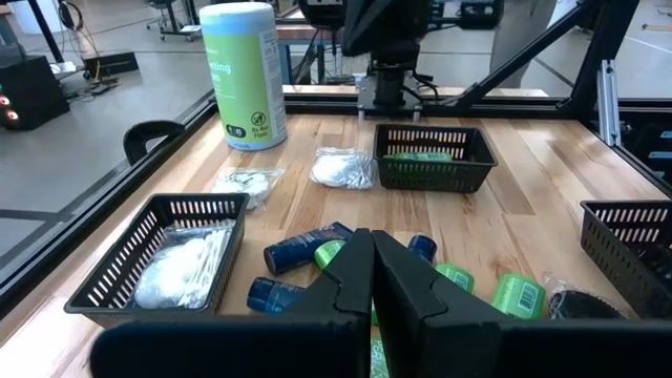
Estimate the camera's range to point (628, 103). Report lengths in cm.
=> 65.1 cm, roughly.
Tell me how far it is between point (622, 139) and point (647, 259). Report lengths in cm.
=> Around 41.8 cm, point to point.
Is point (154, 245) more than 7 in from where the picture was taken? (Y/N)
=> Y
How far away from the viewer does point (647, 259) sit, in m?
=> 0.354 m, roughly.
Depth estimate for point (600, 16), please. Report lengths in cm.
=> 56.6 cm or so.
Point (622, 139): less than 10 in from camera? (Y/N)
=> N
